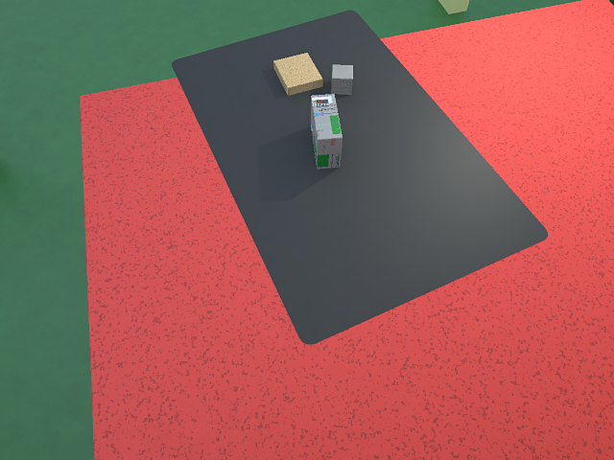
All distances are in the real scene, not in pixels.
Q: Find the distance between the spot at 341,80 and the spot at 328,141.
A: Approximately 191 mm
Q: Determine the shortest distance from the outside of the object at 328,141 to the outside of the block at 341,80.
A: Approximately 81 mm
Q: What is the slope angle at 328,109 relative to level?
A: Approximately 0 deg
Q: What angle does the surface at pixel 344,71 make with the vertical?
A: Approximately 90 deg
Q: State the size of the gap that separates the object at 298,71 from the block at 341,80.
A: Approximately 17 mm
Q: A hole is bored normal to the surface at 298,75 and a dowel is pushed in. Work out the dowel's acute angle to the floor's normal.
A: Approximately 0 deg
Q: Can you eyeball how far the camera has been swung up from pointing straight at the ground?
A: Approximately 33 deg
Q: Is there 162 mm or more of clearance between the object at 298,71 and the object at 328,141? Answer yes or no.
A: No
